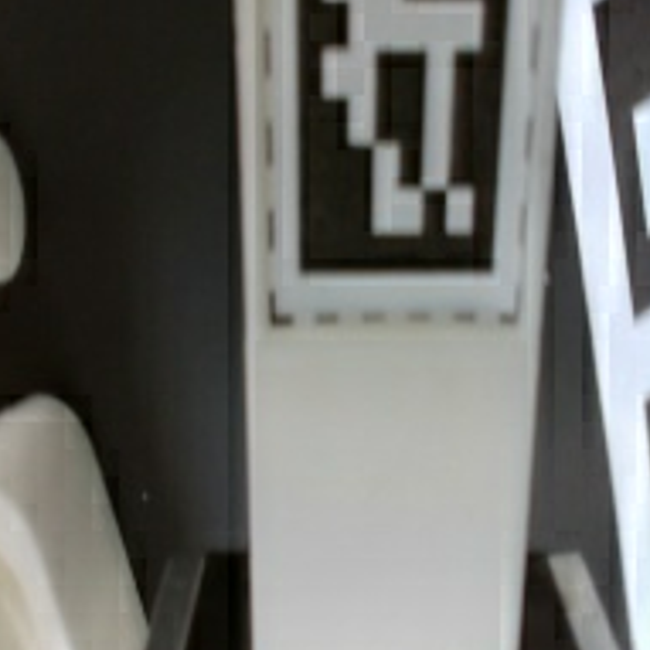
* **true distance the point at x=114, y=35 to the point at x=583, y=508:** 15 centimetres
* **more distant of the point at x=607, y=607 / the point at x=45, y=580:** The point at x=607, y=607
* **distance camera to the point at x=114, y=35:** 14 centimetres
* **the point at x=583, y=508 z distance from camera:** 15 centimetres
